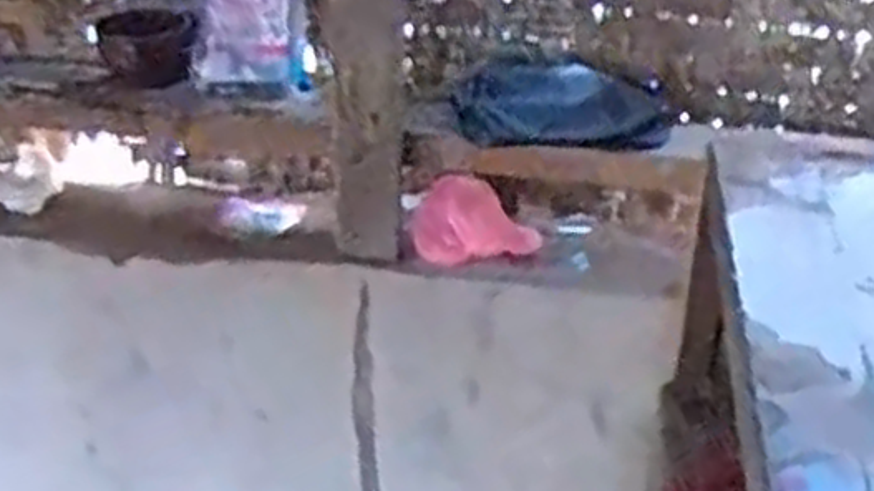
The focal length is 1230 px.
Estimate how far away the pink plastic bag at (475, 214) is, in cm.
117.8
